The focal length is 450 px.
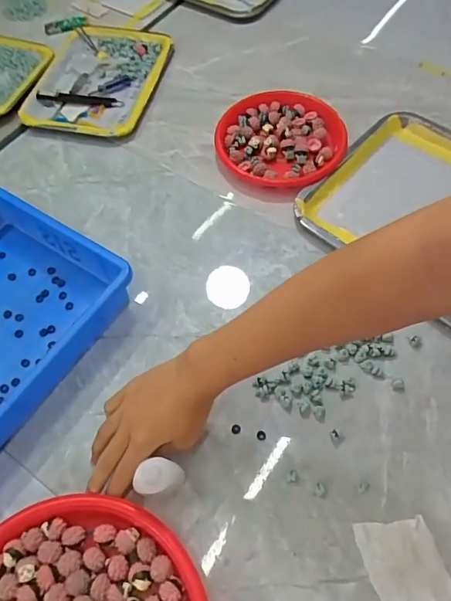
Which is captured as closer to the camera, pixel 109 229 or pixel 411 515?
pixel 411 515

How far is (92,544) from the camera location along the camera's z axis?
1.347 ft

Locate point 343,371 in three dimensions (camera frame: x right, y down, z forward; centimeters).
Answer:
(12.6, 7.6, 48.3)

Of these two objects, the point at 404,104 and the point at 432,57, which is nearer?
the point at 404,104

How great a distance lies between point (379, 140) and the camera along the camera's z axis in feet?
2.113

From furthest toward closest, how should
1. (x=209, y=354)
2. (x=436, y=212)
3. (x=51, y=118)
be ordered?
(x=51, y=118)
(x=209, y=354)
(x=436, y=212)

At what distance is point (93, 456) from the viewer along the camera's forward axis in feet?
1.441

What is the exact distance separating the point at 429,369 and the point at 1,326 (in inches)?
19.11

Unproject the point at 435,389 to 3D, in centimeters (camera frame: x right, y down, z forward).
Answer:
(22.2, 9.4, 47.5)

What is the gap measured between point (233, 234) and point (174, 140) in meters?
0.202

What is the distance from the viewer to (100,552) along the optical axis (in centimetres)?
40.4

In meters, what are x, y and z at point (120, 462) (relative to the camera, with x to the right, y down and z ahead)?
(-0.094, 0.146, 0.406)

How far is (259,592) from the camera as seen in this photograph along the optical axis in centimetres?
39.6

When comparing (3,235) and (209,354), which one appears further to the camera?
(3,235)

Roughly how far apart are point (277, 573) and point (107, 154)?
56.8 cm

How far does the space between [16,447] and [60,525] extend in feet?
0.321

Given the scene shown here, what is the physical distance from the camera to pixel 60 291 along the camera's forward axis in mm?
548

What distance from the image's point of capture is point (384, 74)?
2.446ft

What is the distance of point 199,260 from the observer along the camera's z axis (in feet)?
1.857

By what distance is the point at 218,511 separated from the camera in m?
0.428

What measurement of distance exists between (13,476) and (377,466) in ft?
1.191

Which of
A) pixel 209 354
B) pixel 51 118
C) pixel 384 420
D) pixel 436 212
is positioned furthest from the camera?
pixel 51 118

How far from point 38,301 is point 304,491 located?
1.213 feet
